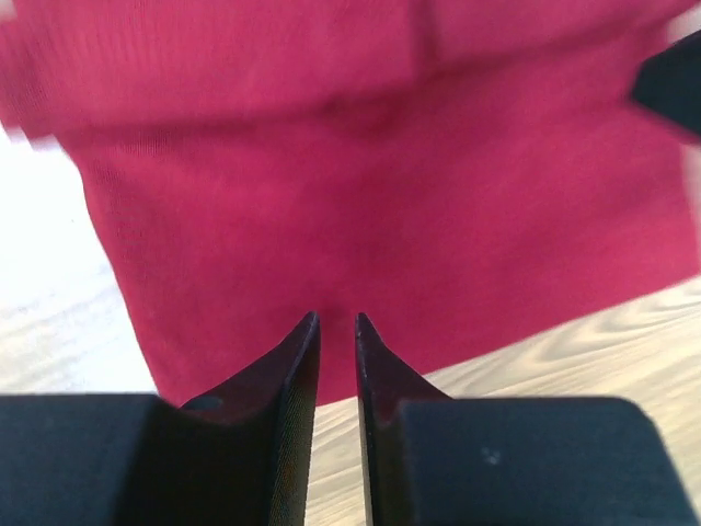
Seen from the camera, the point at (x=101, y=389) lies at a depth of 17 cm.
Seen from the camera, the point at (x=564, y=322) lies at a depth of 20 cm.
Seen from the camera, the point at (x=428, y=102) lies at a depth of 16 cm.
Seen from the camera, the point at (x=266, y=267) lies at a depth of 16 cm.
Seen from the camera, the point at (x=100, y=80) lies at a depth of 13 cm.
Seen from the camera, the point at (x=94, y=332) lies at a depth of 16 cm.
